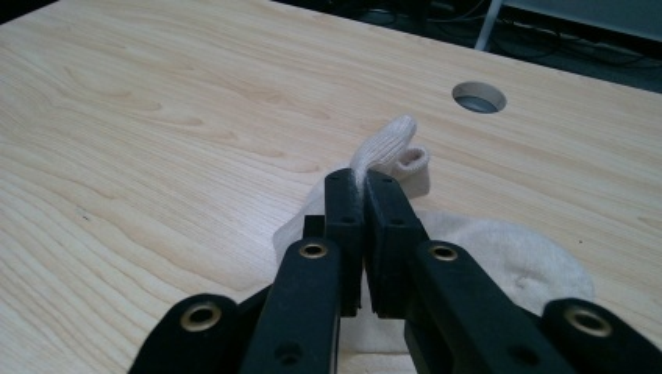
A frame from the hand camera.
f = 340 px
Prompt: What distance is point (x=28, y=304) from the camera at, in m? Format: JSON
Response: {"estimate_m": 0.197}

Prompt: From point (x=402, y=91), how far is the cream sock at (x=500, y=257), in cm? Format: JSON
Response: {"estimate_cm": 18.6}

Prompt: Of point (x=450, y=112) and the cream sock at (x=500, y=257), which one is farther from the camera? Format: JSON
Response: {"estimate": "point (x=450, y=112)"}

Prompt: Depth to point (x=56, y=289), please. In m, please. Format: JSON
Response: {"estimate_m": 0.203}

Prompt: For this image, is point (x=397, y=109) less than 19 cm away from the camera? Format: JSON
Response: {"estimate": false}

